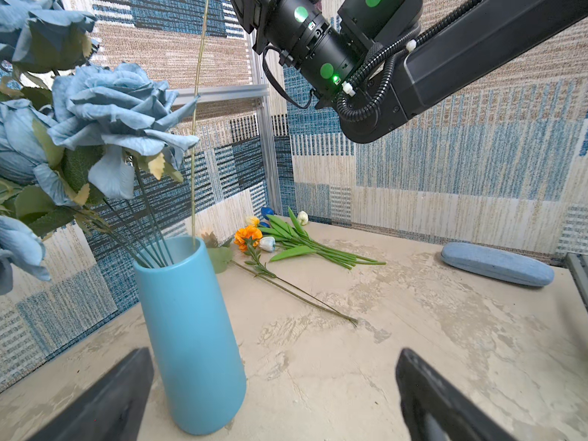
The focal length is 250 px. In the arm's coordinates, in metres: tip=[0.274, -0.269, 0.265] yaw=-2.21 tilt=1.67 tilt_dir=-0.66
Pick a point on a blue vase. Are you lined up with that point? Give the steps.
Blue vase: pixel (193, 343)
Going straight down, the gripper lands: below the picture
Error right in the picture ≈ -0.096 m
Error up in the picture ≈ 0.134 m
Picture right, in the arm's axes = (cos(yaw), sin(yaw)) = (cos(-2.21), sin(-2.21)) = (-0.597, -0.803)
Picture up, in the arm's axes = (-sin(yaw), cos(yaw)) = (0.803, -0.597)
Move = error right × picture right + error up × picture up = -0.096 × (-0.597, -0.803) + 0.134 × (0.803, -0.597) = (0.165, -0.003) m
Target = tip + move = (0.274, -0.269) + (0.165, -0.003) = (0.439, -0.272) m
Distance to move = √(0.165² + (-0.003)²) = 0.165 m
Lined up (within 0.02 m)? 0.165 ≥ 0.02, so no
